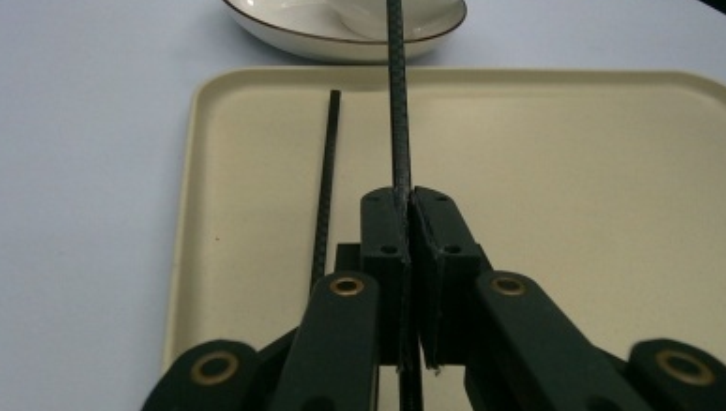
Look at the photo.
In this photo, does pixel [134, 318] lie less than 6 cm from the point the shot was taken from? Answer yes or no.
No.
Given 40 cm, is pixel [34, 179] nearer the camera than that? Answer yes or no.
Yes.
From this vantage point, how far off is pixel [355, 286] in cm? Tell me briefly.
It's 7.2 cm away.
I'd like the distance from the camera to pixel [588, 282]. (in cm) Tell me briefly.
Around 17.5 cm.
camera to pixel [299, 228] distance pls
(in cm) Tell me briefly.
Pixel [299, 228] sits about 17.3 cm away.
Which is closer to where the photo was taken from, pixel [574, 0] or pixel [160, 145]? Tell me briefly.
Closer: pixel [160, 145]
